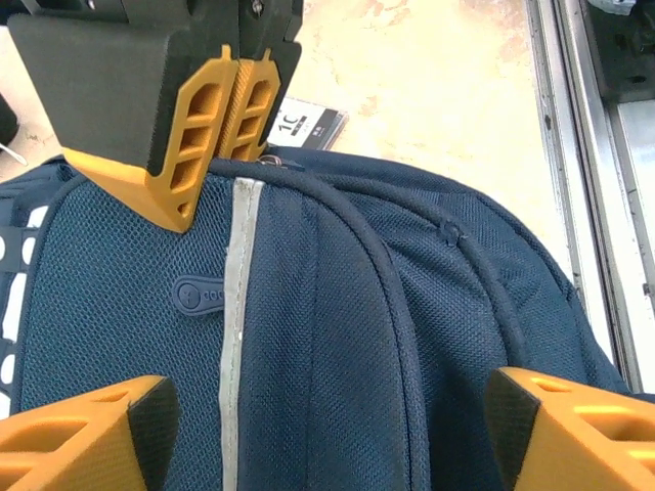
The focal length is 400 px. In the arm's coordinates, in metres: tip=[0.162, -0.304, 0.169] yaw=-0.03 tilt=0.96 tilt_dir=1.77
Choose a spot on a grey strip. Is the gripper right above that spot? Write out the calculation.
Grey strip: pixel (236, 307)
Going straight down, the gripper lands at: (345, 395)
Offset right in the image ≈ -0.033 m
Offset up in the image ≈ 0.026 m
Image right, in the arm's axes = (cos(yaw), sin(yaw)) = (cos(-0.03), sin(-0.03)) = (1.000, -0.030)
Image up, in the arm's axes = (-sin(yaw), cos(yaw)) = (0.030, 1.000)
Move = offset right · image right + offset up · image up = -0.033 · (1.000, -0.030) + 0.026 · (0.030, 1.000) = (-0.032, 0.027) m
Goal = tip + move = (0.162, -0.304) + (-0.032, 0.027) = (0.130, -0.277) m
Length of the move = √((-0.032)² + 0.027²) = 0.042 m
Lined up (within 0.02 m)? 0.042 ≥ 0.02, so no
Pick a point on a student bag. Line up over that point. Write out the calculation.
Student bag: pixel (338, 337)
Going straight down, the gripper lands at: (345, 395)
Offset right in the image ≈ -0.001 m
Offset up in the image ≈ 0.016 m
Image right, in the arm's axes = (cos(yaw), sin(yaw)) = (cos(-0.03), sin(-0.03)) = (1.000, -0.030)
Image up, in the arm's axes = (-sin(yaw), cos(yaw)) = (0.030, 1.000)
Move = offset right · image right + offset up · image up = -0.001 · (1.000, -0.030) + 0.016 · (0.030, 1.000) = (-0.001, 0.016) m
Goal = tip + move = (0.162, -0.304) + (-0.001, 0.016) = (0.161, -0.288) m
Length of the move = √((-0.001)² + 0.016²) = 0.016 m
Lined up to begin with (within 0.02 m)? 0.016 < 0.02, so yes
